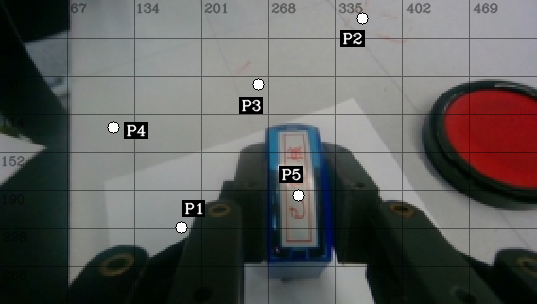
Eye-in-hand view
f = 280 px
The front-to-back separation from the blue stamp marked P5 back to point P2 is 12 centimetres.
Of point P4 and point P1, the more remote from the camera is point P4.
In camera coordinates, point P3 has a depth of 18 centimetres.
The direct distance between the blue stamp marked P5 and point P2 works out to 17 centimetres.
